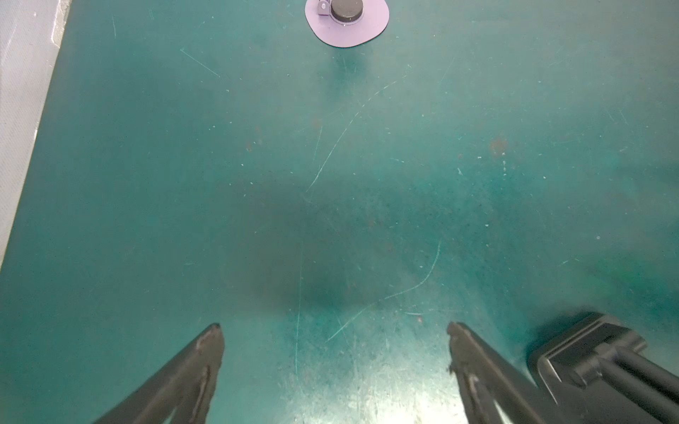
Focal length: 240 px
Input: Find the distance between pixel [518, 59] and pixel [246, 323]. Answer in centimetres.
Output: 32.8 cm.
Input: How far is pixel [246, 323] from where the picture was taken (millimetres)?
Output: 174 mm.
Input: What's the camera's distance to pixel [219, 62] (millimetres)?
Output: 234 mm.
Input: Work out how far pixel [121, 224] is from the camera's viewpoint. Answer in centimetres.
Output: 19.3 cm.
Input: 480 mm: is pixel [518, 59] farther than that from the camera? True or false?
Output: False.
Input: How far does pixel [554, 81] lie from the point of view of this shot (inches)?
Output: 8.8 in.
